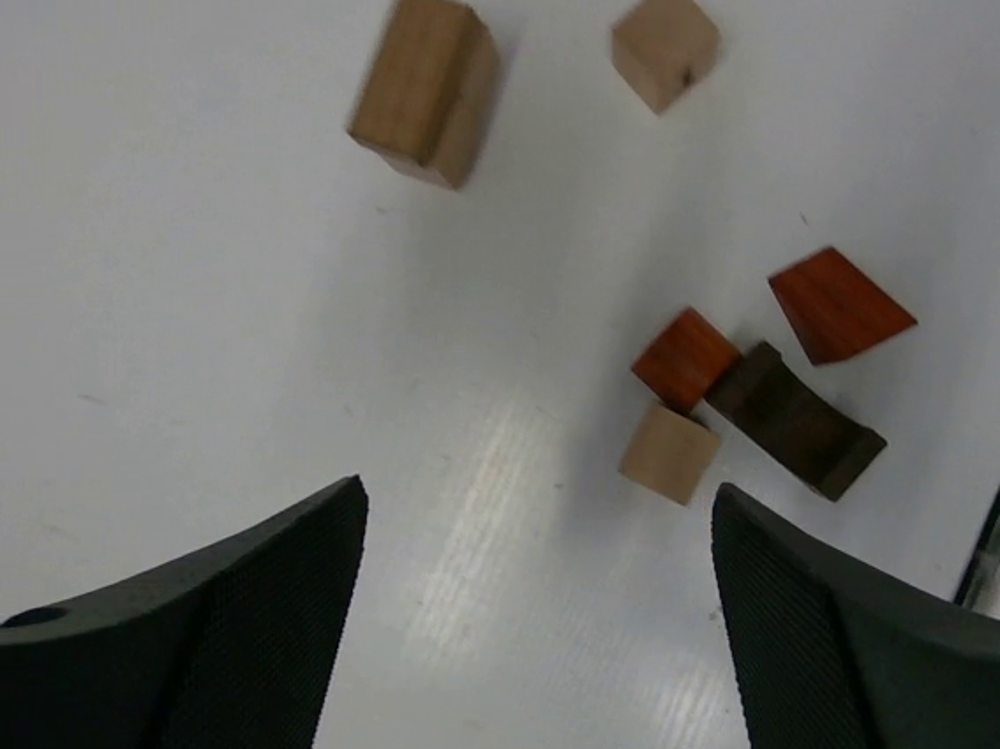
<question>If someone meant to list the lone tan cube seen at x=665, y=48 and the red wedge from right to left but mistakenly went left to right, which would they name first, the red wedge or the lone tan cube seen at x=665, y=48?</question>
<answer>the lone tan cube</answer>
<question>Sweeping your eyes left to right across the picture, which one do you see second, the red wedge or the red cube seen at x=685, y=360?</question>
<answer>the red wedge</answer>
